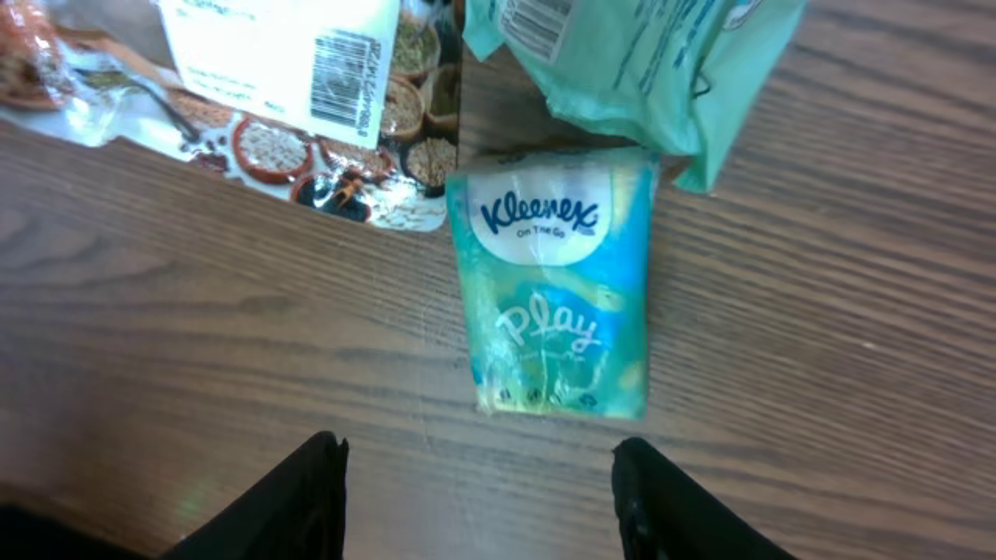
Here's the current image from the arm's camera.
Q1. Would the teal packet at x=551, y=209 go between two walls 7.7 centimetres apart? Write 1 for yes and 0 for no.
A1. 1

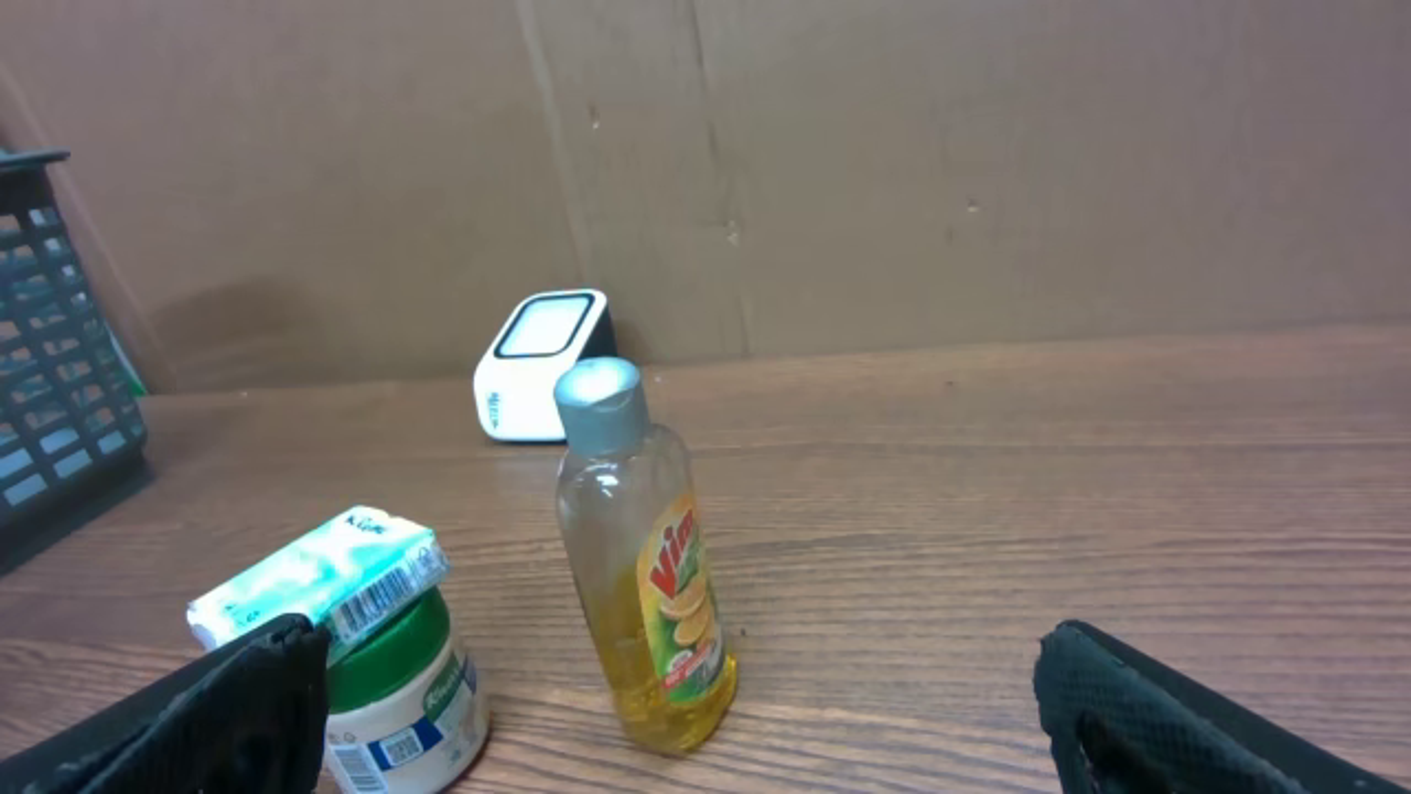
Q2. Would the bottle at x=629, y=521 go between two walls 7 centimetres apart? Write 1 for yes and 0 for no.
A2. 1

